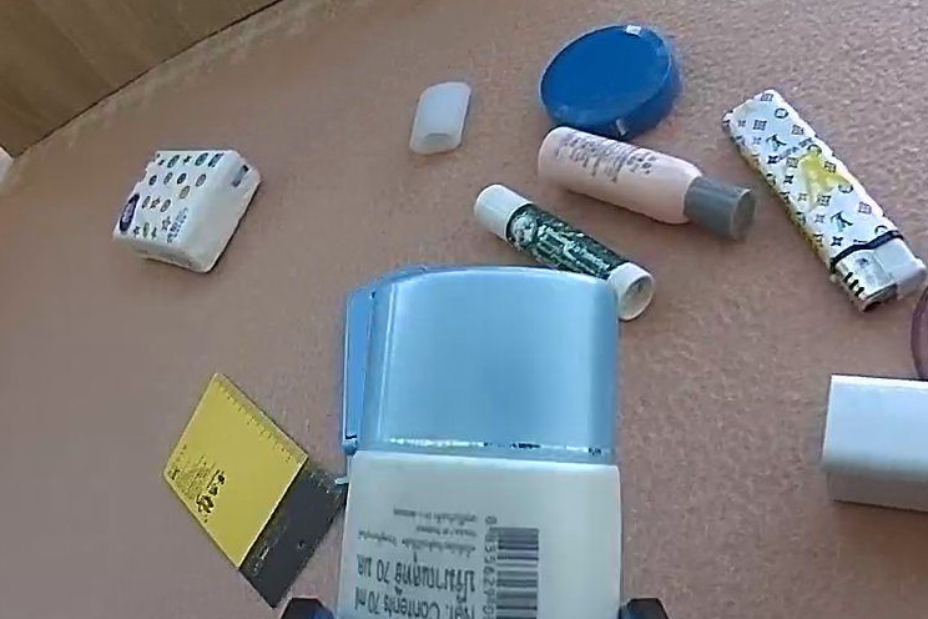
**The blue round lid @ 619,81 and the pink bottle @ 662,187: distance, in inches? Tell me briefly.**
approx 2.2 inches

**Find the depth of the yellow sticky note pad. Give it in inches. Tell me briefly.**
Maybe 11.4 inches.

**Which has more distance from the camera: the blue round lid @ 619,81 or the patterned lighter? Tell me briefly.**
The blue round lid, I'd say.

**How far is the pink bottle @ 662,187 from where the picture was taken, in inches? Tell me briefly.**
Estimated at 8.5 inches.

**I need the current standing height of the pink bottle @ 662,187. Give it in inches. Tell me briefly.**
It stands 0.8 inches high.

